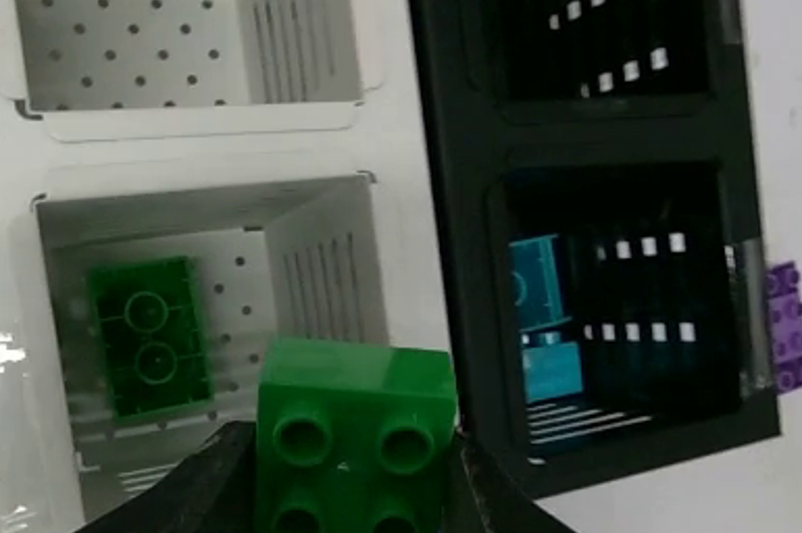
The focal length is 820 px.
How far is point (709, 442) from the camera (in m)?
0.236
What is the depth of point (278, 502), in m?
0.138
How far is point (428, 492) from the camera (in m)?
0.138
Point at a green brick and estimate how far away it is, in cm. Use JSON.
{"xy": [355, 419], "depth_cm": 13.3}
